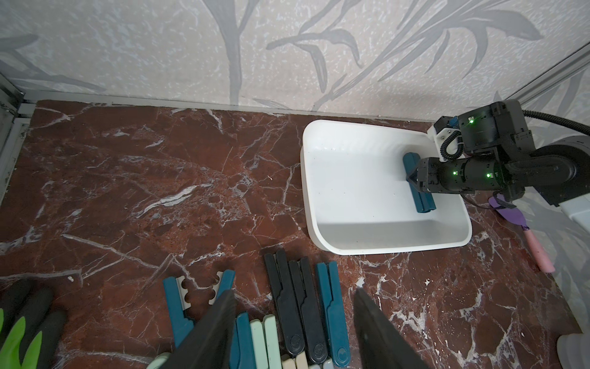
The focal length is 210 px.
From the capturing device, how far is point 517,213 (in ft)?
1.828

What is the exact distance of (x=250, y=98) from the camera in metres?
0.484

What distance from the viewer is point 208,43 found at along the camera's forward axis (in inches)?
14.26

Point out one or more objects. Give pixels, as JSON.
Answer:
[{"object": "teal plier", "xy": [418, 197]}]

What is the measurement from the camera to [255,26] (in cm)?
35.3

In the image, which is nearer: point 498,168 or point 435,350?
point 498,168

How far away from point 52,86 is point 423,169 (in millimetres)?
730

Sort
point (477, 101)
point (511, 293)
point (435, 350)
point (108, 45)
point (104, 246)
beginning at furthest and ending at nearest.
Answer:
point (477, 101) → point (511, 293) → point (435, 350) → point (108, 45) → point (104, 246)

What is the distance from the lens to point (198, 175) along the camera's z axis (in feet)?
1.267

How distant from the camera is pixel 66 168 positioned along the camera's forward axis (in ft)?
1.091

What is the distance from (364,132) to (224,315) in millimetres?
458

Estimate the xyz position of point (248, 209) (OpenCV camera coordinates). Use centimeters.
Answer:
(-8.5, 4.6, 38.7)

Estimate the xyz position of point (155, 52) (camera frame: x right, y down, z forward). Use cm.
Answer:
(-24.0, -21.4, 36.0)

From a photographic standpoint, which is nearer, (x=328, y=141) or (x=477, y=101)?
(x=328, y=141)

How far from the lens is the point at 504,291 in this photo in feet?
1.555

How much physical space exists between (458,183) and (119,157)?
0.608 metres

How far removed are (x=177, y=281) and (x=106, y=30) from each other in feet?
1.236

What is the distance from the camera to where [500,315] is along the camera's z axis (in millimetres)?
447
